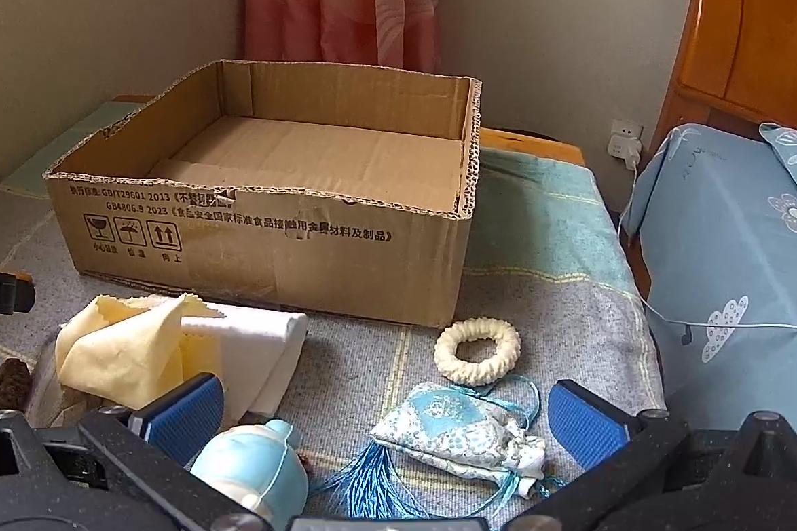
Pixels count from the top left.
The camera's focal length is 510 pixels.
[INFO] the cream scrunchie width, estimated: 4.5 centimetres
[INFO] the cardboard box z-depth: 24.6 centimetres
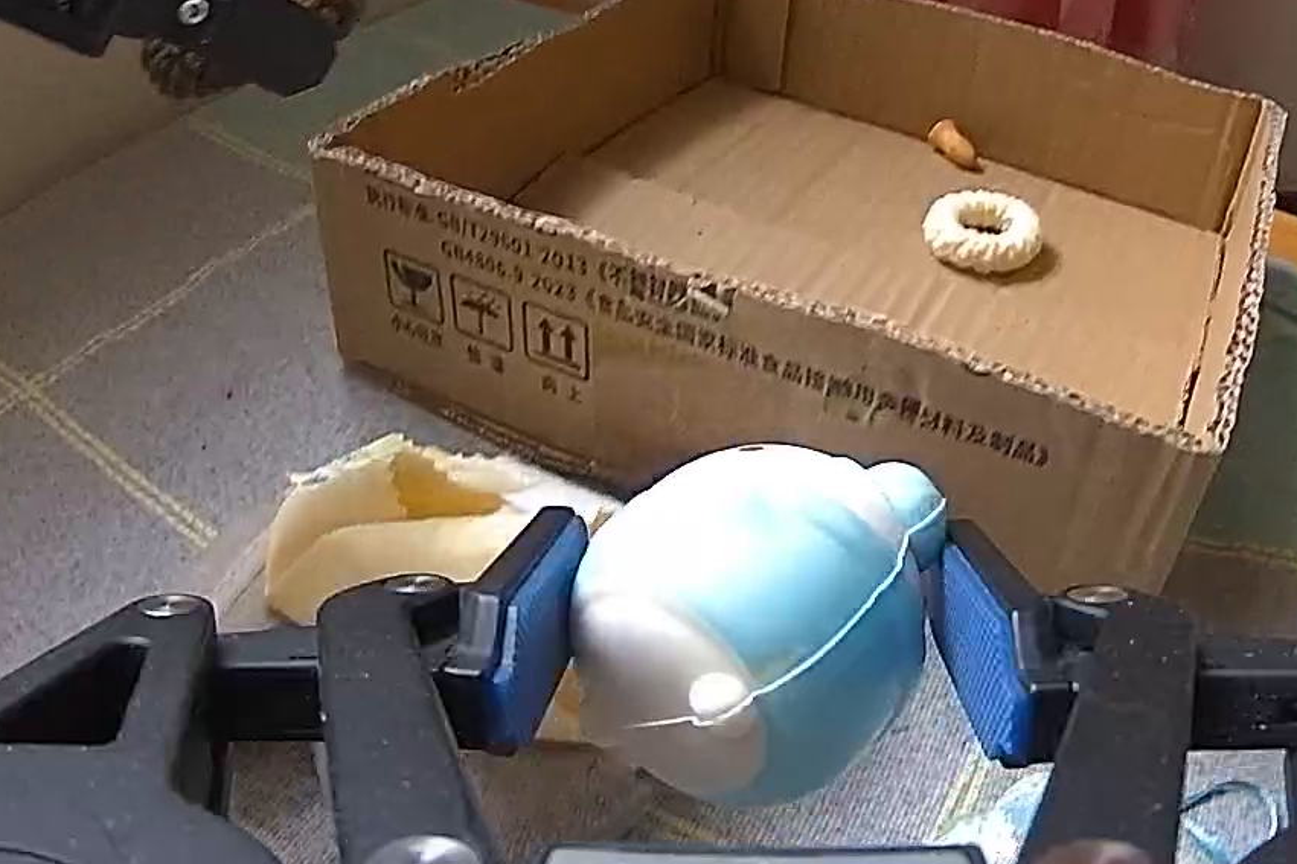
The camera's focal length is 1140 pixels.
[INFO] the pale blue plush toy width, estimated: 3.8 centimetres
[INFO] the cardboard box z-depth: 40.6 centimetres
